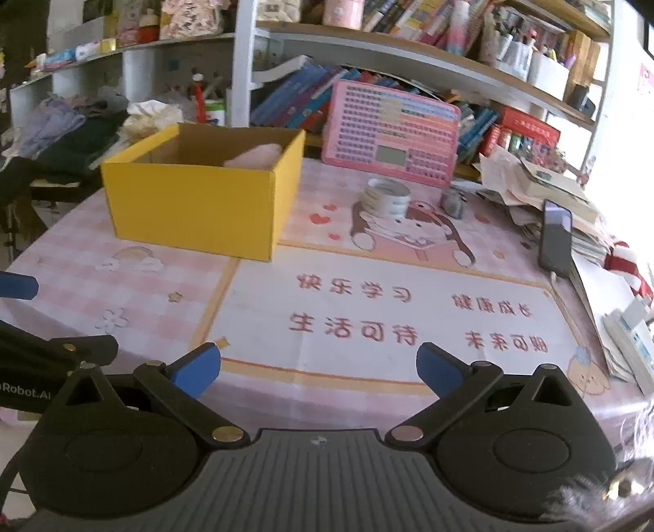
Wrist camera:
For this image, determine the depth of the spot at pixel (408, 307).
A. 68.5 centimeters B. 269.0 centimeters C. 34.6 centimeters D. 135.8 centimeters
C
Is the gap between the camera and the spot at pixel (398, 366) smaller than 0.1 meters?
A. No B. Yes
A
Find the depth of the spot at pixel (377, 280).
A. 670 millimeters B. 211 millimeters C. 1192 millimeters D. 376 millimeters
D
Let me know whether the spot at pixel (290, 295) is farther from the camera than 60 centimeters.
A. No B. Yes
A
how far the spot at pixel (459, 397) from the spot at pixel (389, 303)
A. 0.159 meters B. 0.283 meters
B
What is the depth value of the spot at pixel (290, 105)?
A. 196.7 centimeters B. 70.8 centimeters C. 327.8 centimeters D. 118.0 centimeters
B
